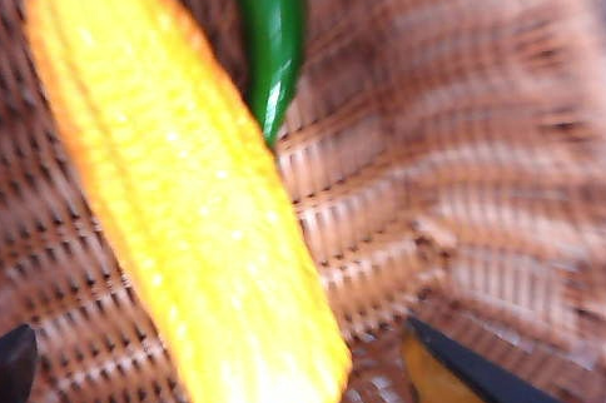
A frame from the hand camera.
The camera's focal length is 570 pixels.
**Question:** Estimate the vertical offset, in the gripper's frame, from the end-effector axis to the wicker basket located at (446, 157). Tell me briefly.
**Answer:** It's 2.6 cm up.

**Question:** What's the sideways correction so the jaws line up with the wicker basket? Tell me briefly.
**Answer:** 6.3 cm to the right.

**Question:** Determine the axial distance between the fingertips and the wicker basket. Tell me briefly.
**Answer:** 5.2 cm or so.

